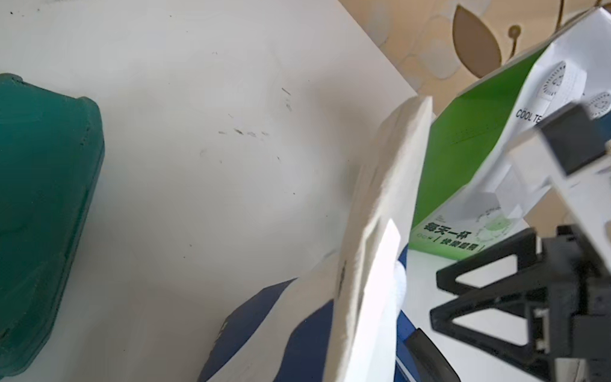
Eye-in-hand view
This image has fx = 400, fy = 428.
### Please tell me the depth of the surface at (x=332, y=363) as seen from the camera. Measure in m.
0.083 m

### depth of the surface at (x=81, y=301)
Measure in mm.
291 mm

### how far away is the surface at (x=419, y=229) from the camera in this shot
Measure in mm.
431 mm

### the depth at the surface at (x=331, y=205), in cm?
45.0 cm

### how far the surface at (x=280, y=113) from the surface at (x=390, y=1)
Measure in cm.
34.1 cm

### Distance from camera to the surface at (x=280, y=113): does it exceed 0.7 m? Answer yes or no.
no

